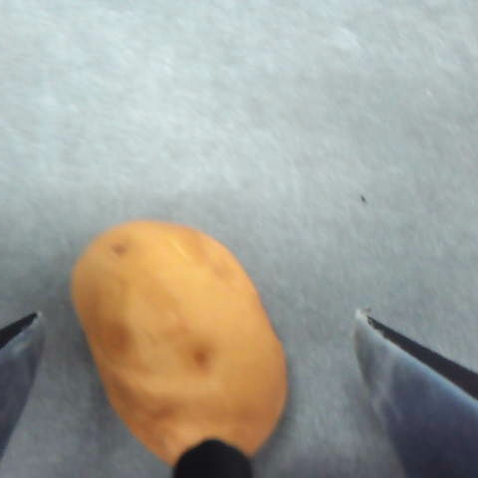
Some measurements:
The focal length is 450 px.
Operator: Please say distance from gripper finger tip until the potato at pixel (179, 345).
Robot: About 0.010 m
